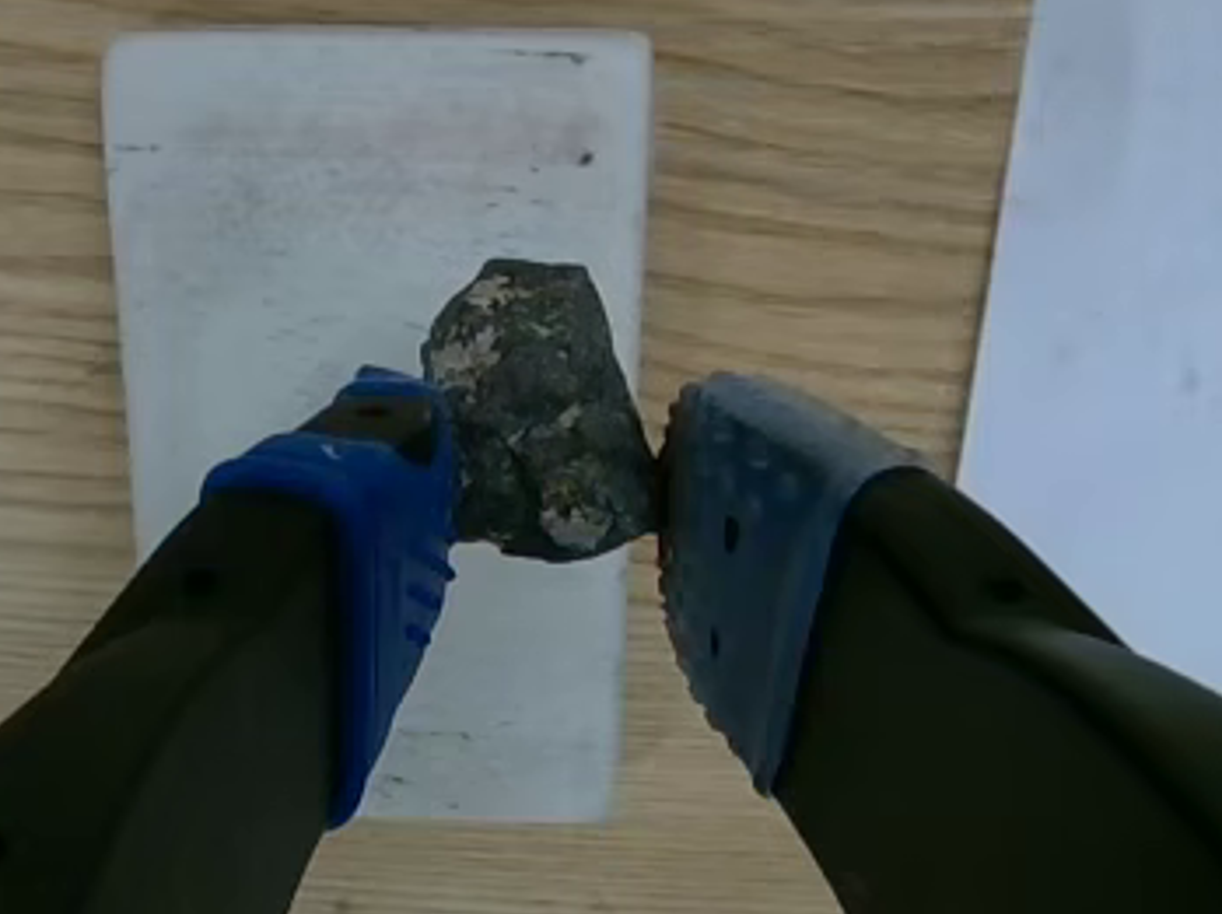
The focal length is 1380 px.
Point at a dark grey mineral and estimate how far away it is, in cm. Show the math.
Pixel: (558, 467)
Edge pixels: (505, 261), (570, 559)
Size in the image = sqrt((570 - 505)^2 + (559 - 261)^2) = 305 px
Actual size ≈ 3.1 cm
Depth = focal length * actual size / size in the image = 1380 * 3.1 / 305 = 14.0 cm
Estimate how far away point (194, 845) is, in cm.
9.1
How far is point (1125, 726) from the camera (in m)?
0.083
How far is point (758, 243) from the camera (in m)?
0.167
